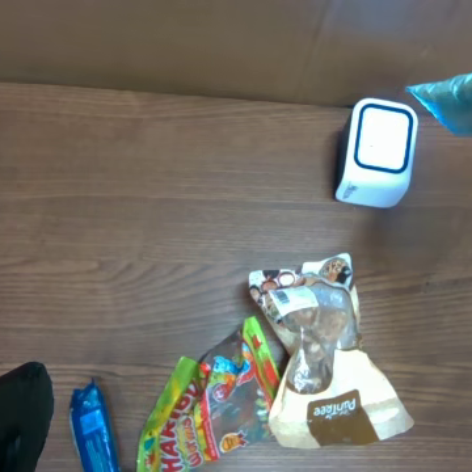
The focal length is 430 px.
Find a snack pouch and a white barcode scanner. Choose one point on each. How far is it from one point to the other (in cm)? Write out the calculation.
Snack pouch: at (337, 405), depth ≈ 47.5 cm
White barcode scanner: at (378, 138), depth ≈ 55.1 cm
Offset in the image plane ≈ 32.3 cm
Depth offset = 55.1 - 47.5 = 7.6 cm
Distance = √(offset in the image plane² + depth offset²) = √(32.3² + 7.6²) = 33.2 cm
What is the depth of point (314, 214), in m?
0.59
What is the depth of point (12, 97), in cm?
57.8
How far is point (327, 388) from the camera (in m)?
0.48
